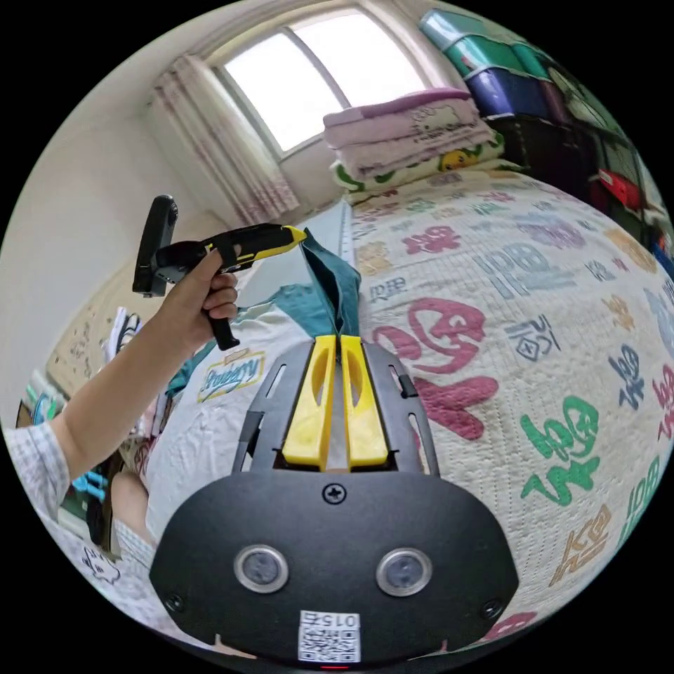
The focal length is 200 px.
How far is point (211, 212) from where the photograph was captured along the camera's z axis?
6.081ft

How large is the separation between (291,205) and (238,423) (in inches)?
80.24

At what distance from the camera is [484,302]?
0.923 ft

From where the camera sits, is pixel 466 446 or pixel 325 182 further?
pixel 325 182

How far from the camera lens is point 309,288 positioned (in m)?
0.53

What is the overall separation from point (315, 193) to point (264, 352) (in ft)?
6.40

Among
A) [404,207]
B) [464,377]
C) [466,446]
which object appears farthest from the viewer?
[404,207]

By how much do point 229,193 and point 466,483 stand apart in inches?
102.93

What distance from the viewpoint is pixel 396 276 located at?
435 mm

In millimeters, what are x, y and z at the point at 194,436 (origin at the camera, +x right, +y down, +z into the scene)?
(-334, 224, 369)

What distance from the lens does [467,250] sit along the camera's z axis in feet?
1.24

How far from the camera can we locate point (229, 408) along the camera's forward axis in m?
0.37

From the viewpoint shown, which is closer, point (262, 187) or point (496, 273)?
point (496, 273)

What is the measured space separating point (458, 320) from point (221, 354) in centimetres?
61.7

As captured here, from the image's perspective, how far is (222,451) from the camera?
0.31 meters

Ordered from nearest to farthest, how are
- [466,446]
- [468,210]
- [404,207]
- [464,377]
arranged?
[466,446], [464,377], [468,210], [404,207]

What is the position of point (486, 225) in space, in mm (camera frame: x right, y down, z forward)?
(424, -328, 402)

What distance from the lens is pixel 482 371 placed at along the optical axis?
0.22m

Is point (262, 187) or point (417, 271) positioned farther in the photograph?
point (262, 187)

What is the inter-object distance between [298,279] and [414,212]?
0.52m

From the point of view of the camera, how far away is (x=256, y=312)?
1.940ft

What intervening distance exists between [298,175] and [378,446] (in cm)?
225.9

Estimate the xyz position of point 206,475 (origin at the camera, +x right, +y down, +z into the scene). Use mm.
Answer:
(-252, 259, 284)
